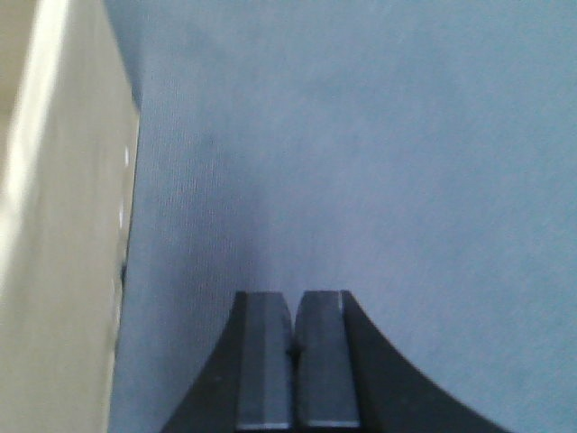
please estimate depth for the carton at (63,234)
0.155 m
Say how far the carton at (63,234) is from the belt at (379,162).
0.320 m
farther from camera: pixel (242,381) than pixel (440,114)? Yes or no?
no
Need depth of pixel (48,235) from the camera.
0.141 m
Where along the depth axis is the belt at (379,162), counting from the camera?
0.426 m
Order pixel (545,353) and pixel (533,183) by distance to the camera: which is closest?
pixel (545,353)
Report the point-to-point distance between pixel (48,235) and pixel (148,349).
0.230 m
Looking at this photo, what's the depth of pixel (161,141)?
0.412 m
